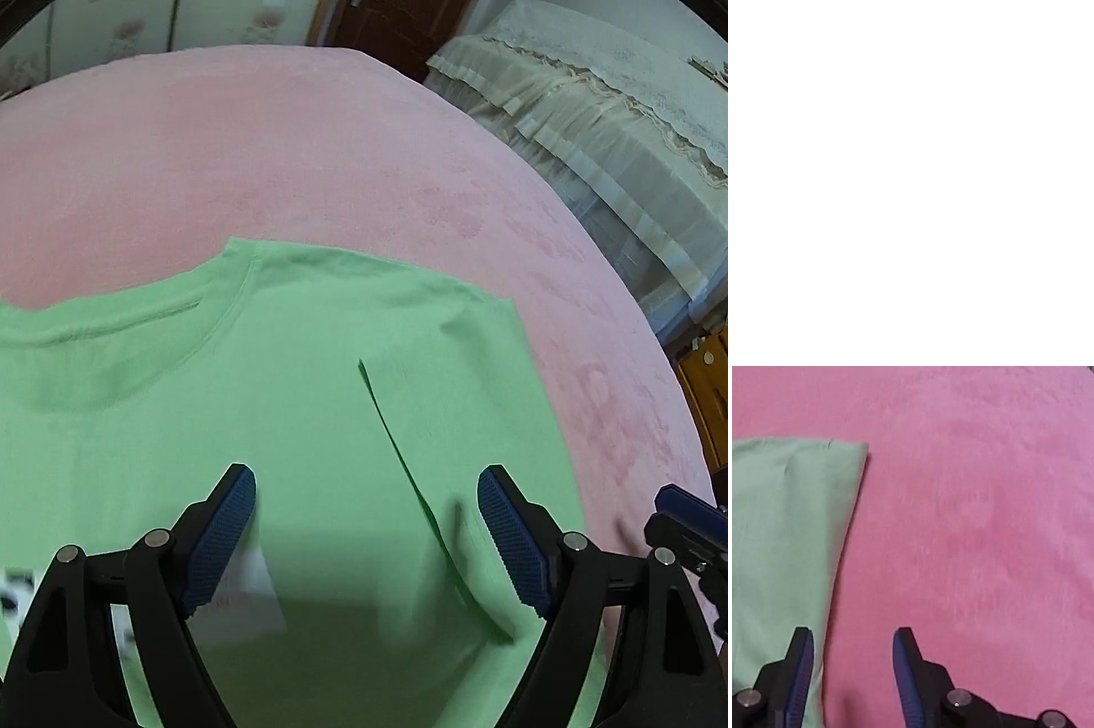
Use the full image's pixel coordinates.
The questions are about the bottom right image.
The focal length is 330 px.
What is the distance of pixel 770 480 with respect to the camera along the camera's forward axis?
236 millimetres

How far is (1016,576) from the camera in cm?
17.9

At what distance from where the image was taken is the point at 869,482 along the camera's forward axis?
0.755ft

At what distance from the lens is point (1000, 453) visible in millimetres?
240

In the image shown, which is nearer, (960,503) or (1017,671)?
(1017,671)

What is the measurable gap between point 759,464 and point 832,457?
7.2 centimetres

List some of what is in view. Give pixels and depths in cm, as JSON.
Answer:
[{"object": "pink bed", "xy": [999, 484], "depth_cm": 22.1}]

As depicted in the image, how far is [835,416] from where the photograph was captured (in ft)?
0.966

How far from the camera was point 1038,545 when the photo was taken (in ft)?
0.626

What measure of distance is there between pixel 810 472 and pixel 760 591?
0.333ft

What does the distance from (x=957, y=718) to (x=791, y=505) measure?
19.0cm

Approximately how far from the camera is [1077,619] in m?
0.162

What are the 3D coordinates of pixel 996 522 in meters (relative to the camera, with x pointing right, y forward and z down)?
(0.054, 0.202, -0.015)

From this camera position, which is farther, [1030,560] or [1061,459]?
[1061,459]

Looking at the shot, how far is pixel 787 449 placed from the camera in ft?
0.844

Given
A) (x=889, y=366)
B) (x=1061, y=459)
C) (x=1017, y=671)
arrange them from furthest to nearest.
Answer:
1. (x=889, y=366)
2. (x=1061, y=459)
3. (x=1017, y=671)

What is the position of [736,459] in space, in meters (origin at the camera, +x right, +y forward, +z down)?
(-0.162, 0.263, -0.085)

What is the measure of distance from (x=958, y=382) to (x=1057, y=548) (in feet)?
0.710
